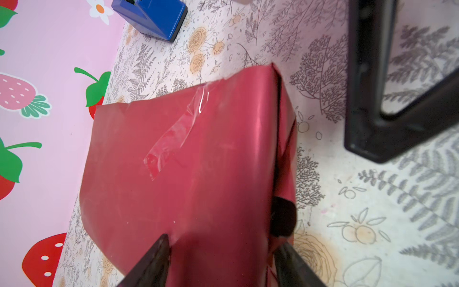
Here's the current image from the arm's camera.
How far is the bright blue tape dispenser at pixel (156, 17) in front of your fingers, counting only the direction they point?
258 mm or so.
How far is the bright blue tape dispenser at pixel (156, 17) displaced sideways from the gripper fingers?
Probably 101 mm to the left.
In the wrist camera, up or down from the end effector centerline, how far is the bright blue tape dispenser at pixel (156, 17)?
Just 151 mm up.
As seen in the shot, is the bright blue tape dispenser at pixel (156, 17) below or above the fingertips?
In the shot, the bright blue tape dispenser at pixel (156, 17) is above the fingertips.
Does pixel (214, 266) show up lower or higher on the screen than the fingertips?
In the photo, pixel (214, 266) appears lower than the fingertips.
